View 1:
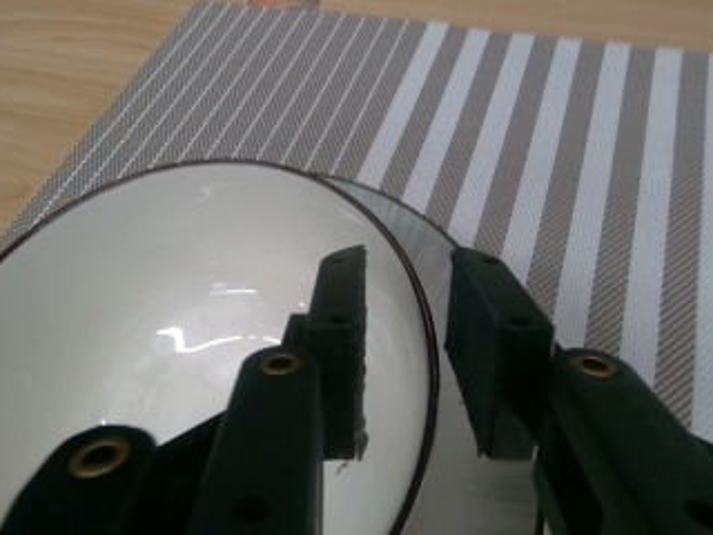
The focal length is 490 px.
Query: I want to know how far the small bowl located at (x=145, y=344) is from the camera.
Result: 6.4 inches
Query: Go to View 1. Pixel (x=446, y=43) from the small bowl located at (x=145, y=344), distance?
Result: 8.1 inches
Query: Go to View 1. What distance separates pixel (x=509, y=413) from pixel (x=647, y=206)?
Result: 5.8 inches
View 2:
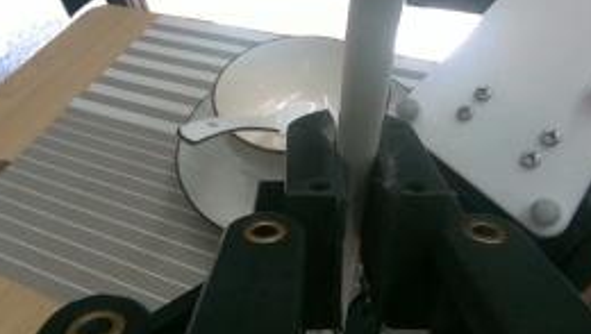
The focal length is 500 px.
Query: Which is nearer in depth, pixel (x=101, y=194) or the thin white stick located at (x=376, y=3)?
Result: The thin white stick located at (x=376, y=3)
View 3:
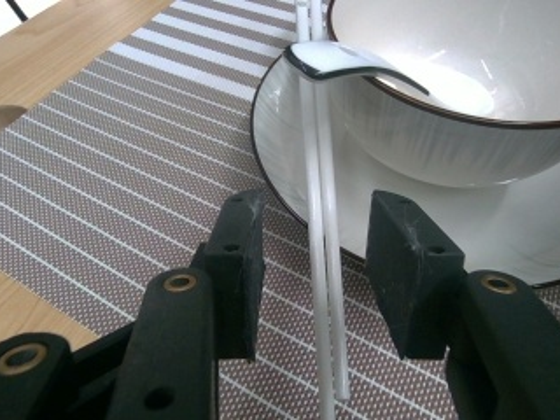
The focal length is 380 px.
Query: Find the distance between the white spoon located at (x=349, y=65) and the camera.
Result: 4.3 inches
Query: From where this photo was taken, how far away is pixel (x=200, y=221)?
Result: 7.3 inches
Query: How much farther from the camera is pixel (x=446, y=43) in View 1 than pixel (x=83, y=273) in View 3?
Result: 3.1 inches
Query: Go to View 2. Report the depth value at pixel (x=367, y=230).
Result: 3.6 inches
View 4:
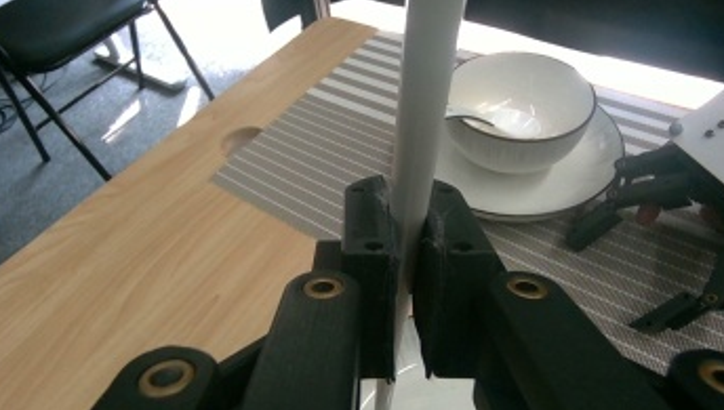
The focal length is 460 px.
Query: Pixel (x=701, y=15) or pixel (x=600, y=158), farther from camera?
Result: Pixel (x=701, y=15)
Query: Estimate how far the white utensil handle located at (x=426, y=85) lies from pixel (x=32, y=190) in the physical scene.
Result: 64.8 inches
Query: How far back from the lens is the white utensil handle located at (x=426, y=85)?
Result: 2.7 inches
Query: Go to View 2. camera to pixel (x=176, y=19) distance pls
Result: 20.3 inches
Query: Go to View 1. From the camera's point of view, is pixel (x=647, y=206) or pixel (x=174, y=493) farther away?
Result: Pixel (x=647, y=206)
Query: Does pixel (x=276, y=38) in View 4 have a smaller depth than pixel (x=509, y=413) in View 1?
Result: No
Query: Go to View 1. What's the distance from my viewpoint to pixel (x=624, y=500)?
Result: 2.0 inches
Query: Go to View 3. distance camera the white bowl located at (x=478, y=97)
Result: 6.9 inches
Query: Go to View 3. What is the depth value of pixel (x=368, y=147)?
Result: 6.1 inches
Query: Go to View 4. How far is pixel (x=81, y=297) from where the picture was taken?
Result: 14.2 inches
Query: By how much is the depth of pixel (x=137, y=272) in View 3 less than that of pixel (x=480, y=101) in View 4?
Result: 8.7 inches
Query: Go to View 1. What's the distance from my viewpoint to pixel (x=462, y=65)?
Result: 9.4 inches
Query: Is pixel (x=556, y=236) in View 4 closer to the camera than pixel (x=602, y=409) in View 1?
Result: No
